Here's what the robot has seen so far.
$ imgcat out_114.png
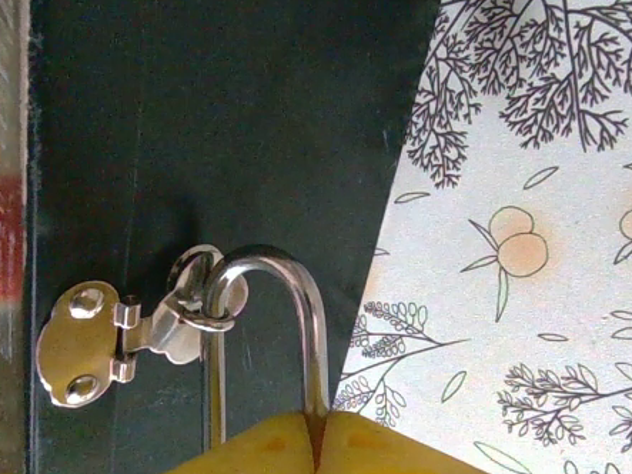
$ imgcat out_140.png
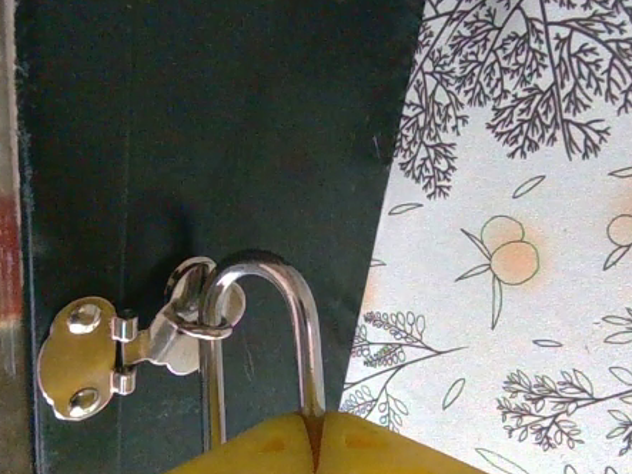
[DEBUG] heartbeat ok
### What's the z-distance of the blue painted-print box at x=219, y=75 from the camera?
Around 8.9 cm.

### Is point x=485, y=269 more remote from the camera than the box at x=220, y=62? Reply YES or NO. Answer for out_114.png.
YES

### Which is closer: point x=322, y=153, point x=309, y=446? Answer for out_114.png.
Point x=309, y=446, I think.

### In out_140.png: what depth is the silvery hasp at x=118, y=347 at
About 9.0 cm from the camera.

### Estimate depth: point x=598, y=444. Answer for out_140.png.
Around 11.2 cm.

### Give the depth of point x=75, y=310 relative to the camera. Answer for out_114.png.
I'd say 8.1 cm.

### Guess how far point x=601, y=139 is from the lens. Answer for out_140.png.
The camera is 10.2 cm from point x=601, y=139.

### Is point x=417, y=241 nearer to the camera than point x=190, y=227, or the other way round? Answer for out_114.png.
point x=190, y=227

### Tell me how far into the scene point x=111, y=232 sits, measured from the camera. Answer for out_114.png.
Close to 8.3 cm.

